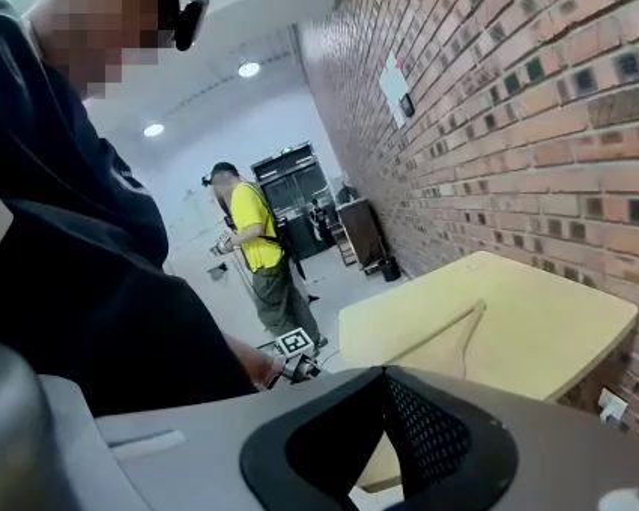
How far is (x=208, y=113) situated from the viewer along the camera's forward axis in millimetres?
4698

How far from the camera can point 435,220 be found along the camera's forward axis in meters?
1.125

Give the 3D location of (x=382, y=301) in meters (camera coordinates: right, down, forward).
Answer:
(0.212, 0.159, 0.749)

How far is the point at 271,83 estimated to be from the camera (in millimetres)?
4408

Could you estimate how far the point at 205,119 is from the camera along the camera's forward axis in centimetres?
472.8

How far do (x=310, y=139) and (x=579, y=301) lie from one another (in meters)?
4.998

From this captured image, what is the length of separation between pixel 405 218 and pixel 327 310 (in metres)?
1.653

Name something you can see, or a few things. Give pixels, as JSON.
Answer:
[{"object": "yellow vest", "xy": [254, 245]}]

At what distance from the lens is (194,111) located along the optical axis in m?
4.720

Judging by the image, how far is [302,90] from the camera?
436.1 centimetres

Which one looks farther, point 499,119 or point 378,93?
point 378,93

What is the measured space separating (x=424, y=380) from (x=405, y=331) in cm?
50.4

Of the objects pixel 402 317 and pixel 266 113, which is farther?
pixel 266 113

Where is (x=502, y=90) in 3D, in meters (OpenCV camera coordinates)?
(0.405, -0.406, 0.350)

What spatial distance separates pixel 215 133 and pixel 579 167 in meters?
5.914

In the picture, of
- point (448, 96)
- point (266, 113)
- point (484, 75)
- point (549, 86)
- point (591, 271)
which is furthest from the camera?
point (266, 113)

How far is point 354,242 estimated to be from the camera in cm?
322.7

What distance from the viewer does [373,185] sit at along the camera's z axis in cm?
248.8
